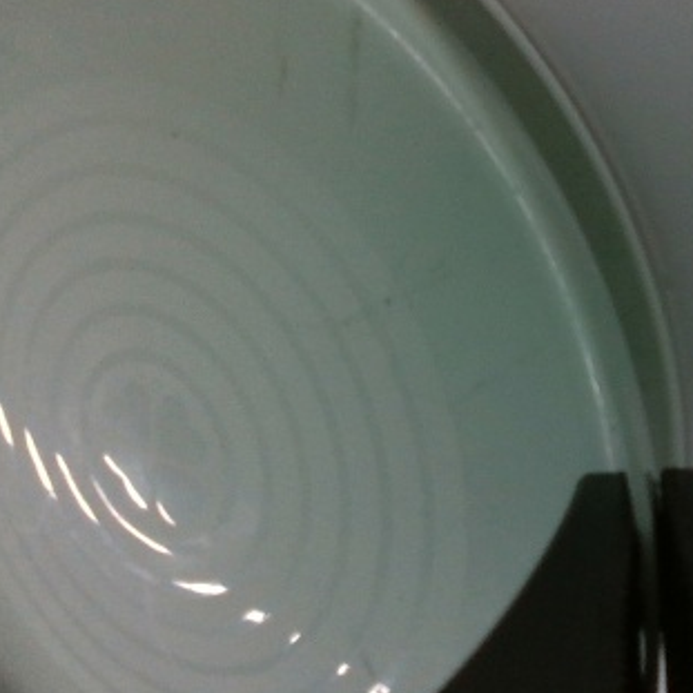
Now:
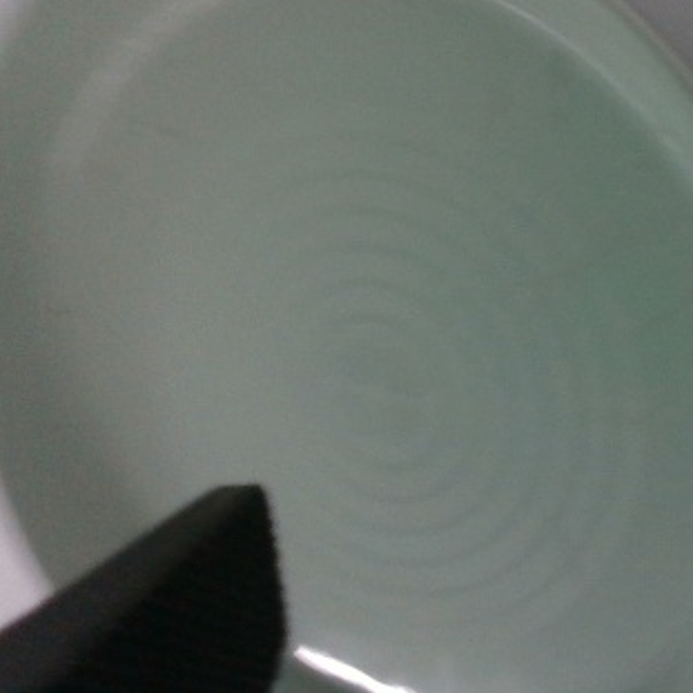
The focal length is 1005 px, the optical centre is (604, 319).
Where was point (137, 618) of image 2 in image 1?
on the gripper
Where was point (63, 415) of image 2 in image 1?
out of view
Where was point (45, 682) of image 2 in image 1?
on the gripper
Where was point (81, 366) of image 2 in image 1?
out of view
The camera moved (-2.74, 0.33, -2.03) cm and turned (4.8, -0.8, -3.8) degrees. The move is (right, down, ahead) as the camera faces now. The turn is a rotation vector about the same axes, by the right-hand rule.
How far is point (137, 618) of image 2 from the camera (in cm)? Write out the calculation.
Same point in image 1: it moves with the camera, so can't triangulate
Estimated depth ≈ 9.1 cm
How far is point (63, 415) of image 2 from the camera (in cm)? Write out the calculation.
Same point in image 1: out of view, so can't triangulate
Estimated depth ≈ 25.3 cm
